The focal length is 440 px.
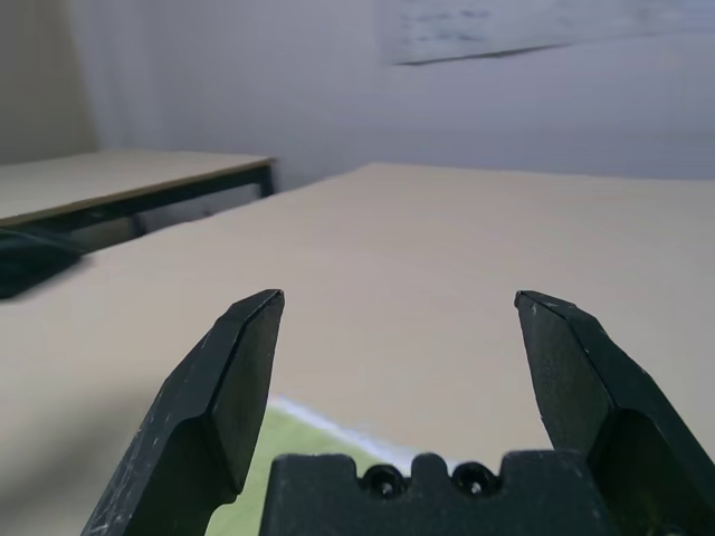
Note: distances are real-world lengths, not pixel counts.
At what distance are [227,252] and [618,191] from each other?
68.4 cm

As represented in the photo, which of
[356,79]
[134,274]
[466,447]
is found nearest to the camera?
[466,447]

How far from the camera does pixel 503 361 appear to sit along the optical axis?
334mm

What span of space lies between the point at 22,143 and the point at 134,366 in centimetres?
269.6

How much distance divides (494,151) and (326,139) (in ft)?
2.272

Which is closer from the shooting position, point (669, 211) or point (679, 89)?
point (669, 211)

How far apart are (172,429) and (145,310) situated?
1.386ft

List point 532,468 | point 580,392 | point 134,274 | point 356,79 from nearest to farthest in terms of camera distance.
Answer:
point 532,468 < point 580,392 < point 134,274 < point 356,79

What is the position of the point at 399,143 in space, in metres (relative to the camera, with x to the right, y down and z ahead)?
(0.153, -0.471, 1.578)

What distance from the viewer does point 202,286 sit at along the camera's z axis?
503 millimetres

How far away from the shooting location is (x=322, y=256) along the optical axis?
1.873 ft

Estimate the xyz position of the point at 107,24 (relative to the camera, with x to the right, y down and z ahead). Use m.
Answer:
(-1.374, -1.388, 2.375)

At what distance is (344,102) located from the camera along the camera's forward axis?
166.3 cm

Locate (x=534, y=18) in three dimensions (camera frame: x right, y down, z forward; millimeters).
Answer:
(490, -712, 1203)

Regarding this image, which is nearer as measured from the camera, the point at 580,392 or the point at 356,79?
the point at 580,392

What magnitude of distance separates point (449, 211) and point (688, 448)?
2.245 ft

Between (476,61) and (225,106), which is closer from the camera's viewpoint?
(476,61)

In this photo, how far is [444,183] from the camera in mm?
939

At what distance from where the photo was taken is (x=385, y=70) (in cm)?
152.0

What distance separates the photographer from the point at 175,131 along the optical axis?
7.718 ft

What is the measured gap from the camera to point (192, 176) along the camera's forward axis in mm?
1229

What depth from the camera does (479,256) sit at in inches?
21.14

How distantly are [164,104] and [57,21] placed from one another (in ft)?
2.511
